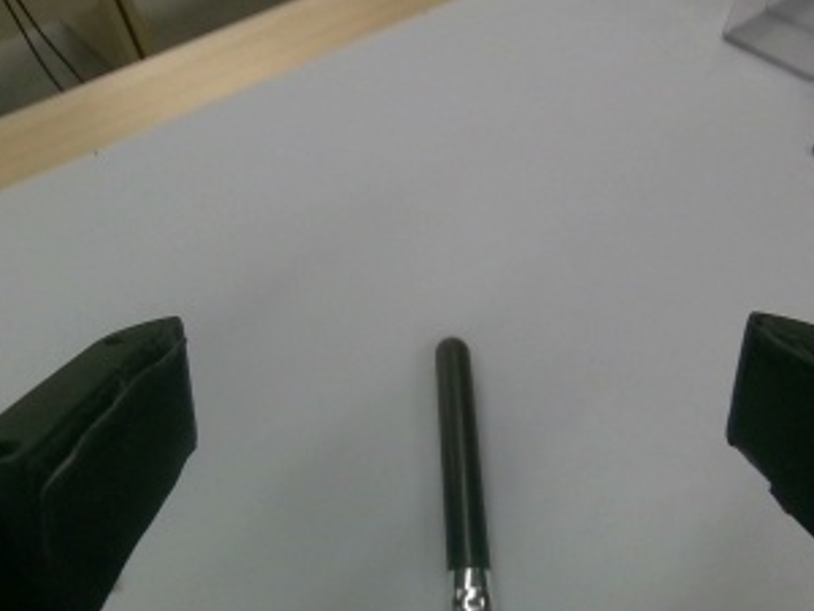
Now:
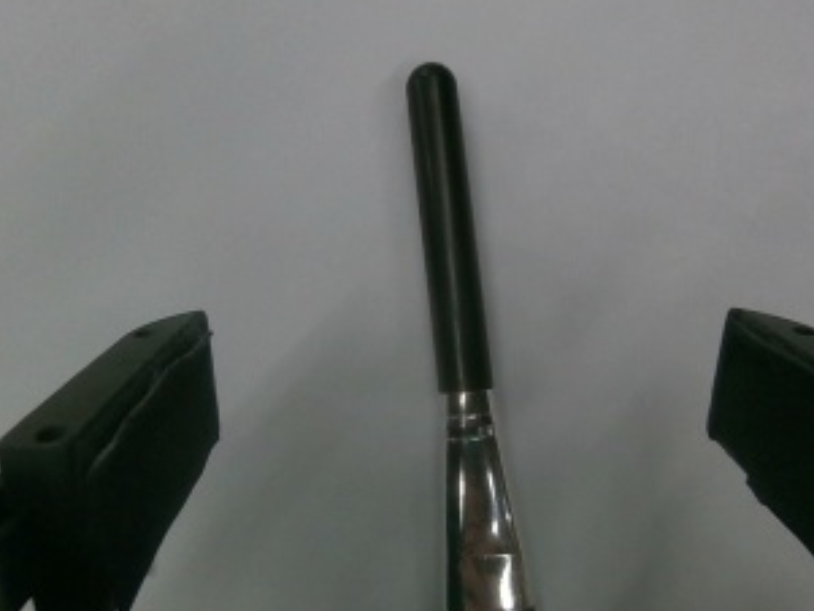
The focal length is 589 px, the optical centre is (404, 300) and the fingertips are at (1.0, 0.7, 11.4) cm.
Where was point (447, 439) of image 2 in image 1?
[452, 609]
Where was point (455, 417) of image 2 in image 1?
[459, 591]
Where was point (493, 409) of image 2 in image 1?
[489, 584]
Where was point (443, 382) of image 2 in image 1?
[451, 561]
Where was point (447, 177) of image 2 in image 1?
[460, 409]
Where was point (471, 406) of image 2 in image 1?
[473, 580]
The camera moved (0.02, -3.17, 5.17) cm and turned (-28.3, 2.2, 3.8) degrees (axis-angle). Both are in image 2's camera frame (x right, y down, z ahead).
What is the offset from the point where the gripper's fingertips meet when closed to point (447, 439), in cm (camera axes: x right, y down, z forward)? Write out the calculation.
Match in image 1: (452, 609)
Lens distortion: small
With the camera's turn undone = (452, 609) rotated by (28.3, -2.2, -3.8) degrees = (434, 291)
Disparity in y = 291 - 439 = -148 px
Pixels from centre = 291 - 300 = -9 px
Depth = (focal length · move down - pixels from centre · move ahead) / disparity = (589 · (-3.17) - (-9) · 5.17) / (-148) = (-1867.13 - (-46.53)) / (-148) = -1820.6 / (-148) = 12.3 cm
Right of the camera = (x - centre x) · depth / focal length = (447 - 404) · 12.3 / 589 = 0.9 cm
Down from the camera = (y - centre y) · depth / focal length = (439 - 300) · 12.3 / 589 = 2.9 cm
From the fingertips = (right, down, depth) - fingertips = (0.9, 2.9, 12.3) - (1.0, 0.7, 11.4) = (-0.1, 2.2, 0.9) cm
Is that point where the fingertips would close? no
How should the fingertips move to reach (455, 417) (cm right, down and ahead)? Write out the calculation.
Match in image 1: (459, 591)
Lens distortion: small
With the camera's turn undone = (459, 591) rotated by (28.3, -2.2, -3.8) degrees = (439, 276)
Disparity in y = 276 - 417 = -141 px
Pixels from centre = 276 - 300 = -24 px
Depth = (focal length · move down - pixels from centre · move ahead) / disparity = (589 · (-3.17) - (-24) · 5.17) / (-141) = (-1867.13 - (-124.08)) / (-141) = -1743.05 / (-141) = 12.4 cm
Right of the camera = (x - centre x) · depth / focal length = (455 - 404) · 12.4 / 589 = 1.1 cm
Down from the camera = (y - centre y) · depth / focal length = (417 - 300) · 12.4 / 589 = 2.5 cm
From the fingertips = (right, down, depth) - fingertips = (1.1, 2.5, 12.4) - (1.0, 0.7, 11.4) = (0.1, 1.8, 1.0) cm
Is that point where the fingertips would close? no
